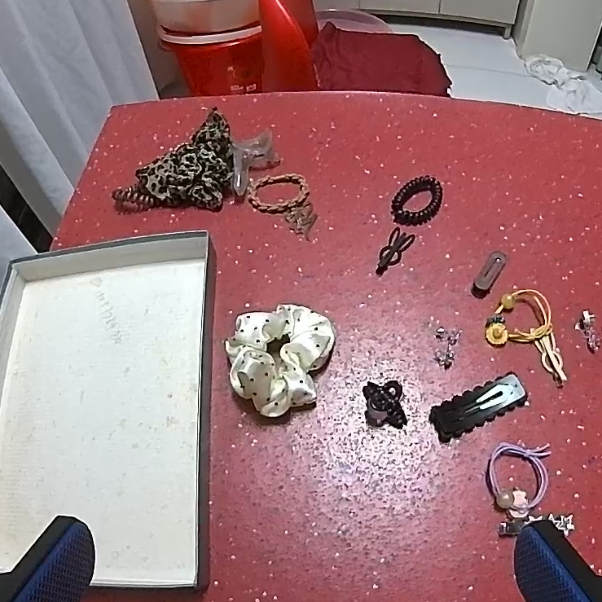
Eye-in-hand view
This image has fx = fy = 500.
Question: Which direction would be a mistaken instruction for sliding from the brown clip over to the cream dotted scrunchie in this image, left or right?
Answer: right

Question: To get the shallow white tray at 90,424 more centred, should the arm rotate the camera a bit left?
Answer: yes

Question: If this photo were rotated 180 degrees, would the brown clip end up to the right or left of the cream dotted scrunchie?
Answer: left

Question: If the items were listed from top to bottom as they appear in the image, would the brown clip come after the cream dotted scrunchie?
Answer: no

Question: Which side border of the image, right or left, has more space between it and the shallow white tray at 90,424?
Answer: right

